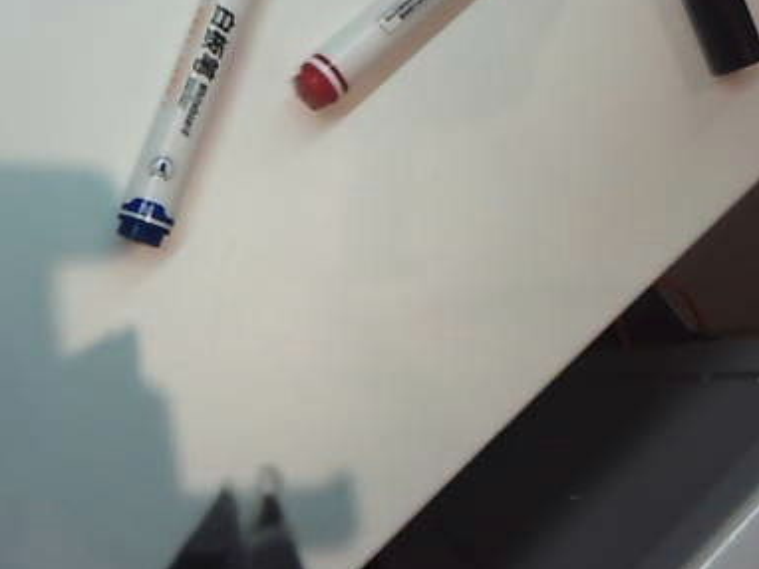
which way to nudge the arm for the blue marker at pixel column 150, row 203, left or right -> My answer: left.
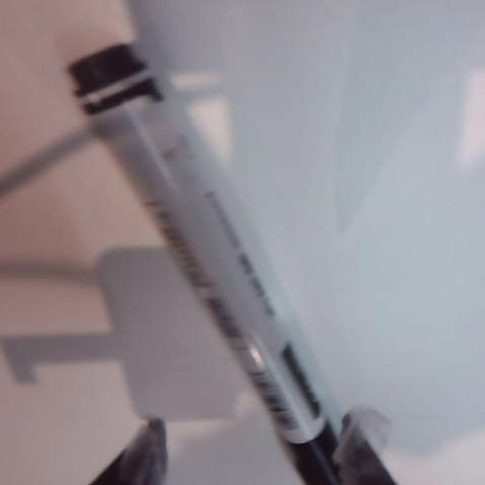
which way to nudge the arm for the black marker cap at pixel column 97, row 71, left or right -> My answer: left.
